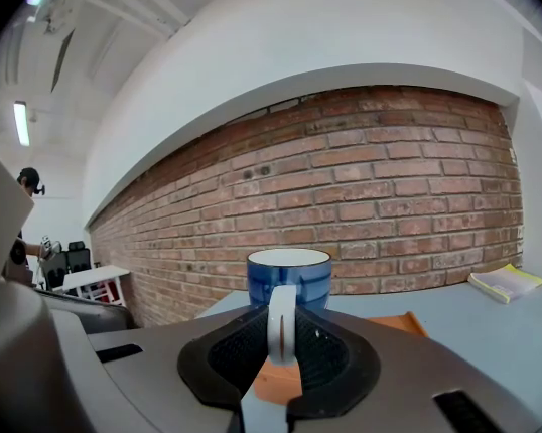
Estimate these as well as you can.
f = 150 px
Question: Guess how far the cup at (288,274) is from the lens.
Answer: about 11 centimetres

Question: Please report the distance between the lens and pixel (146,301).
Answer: about 92 centimetres

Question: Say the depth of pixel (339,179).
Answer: about 43 centimetres

